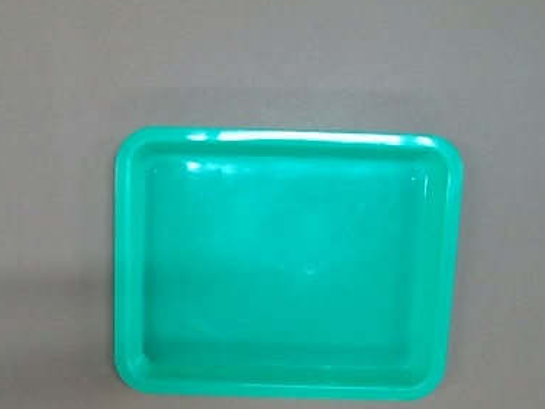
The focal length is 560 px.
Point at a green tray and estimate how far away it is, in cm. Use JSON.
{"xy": [284, 258], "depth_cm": 57.0}
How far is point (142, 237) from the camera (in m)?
0.57
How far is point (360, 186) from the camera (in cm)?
55.7
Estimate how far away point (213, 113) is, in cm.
55.0
